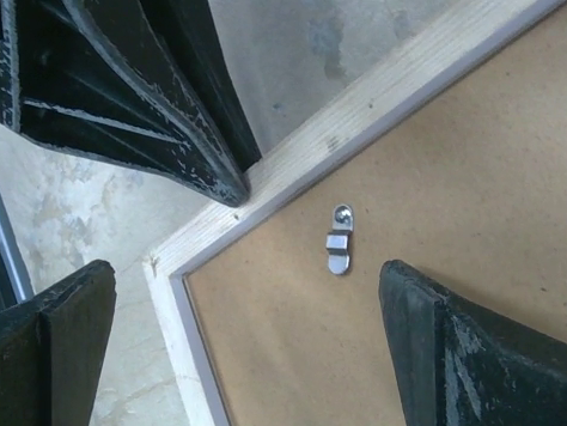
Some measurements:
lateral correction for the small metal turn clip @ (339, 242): 2.9 cm right.
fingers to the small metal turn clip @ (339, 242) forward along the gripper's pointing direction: 1.7 cm.
